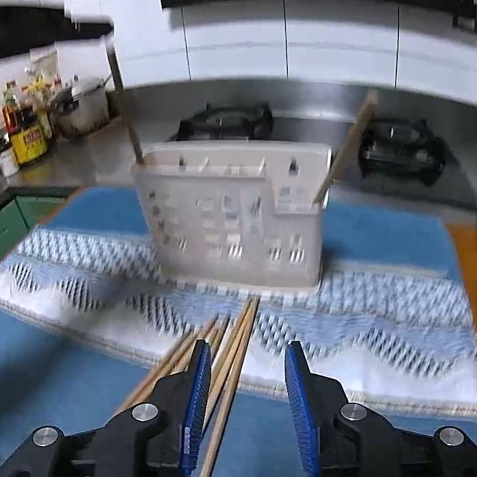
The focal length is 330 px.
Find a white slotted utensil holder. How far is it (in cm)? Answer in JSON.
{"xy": [229, 224], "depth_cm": 31.5}
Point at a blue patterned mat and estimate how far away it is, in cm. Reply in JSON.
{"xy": [30, 376], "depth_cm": 29.4}
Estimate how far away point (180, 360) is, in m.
0.304
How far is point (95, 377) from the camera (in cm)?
29.5
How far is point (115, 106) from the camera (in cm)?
108.9
